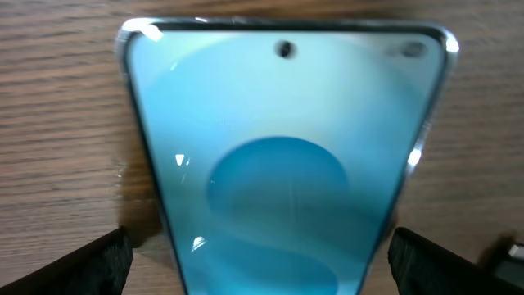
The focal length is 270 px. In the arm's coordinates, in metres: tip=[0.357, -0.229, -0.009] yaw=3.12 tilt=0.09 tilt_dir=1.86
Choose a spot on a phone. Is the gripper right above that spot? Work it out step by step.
Phone: pixel (284, 105)
Spot straight below the gripper: (259, 242)
Gap right in the image: about 0.006 m
Gap up in the image: about 0.054 m
Image right, in the arm's axes = (cos(yaw), sin(yaw)) = (cos(3.12), sin(3.12)) = (-1.000, 0.022)
Image up, in the arm's axes = (-sin(yaw), cos(yaw)) = (-0.022, -1.000)
Move = gap right * image right + gap up * image up = 0.006 * (-1.000, 0.022) + 0.054 * (-0.022, -1.000) = (-0.007, -0.054) m
New position = tip + move = (0.357, -0.229) + (-0.007, -0.054) = (0.350, -0.283) m
Length of the move = sqrt((-0.007)^2 + (-0.054)^2) = 0.054 m
Lined up (within 0.02 m)? 0.054 >= 0.02, so no
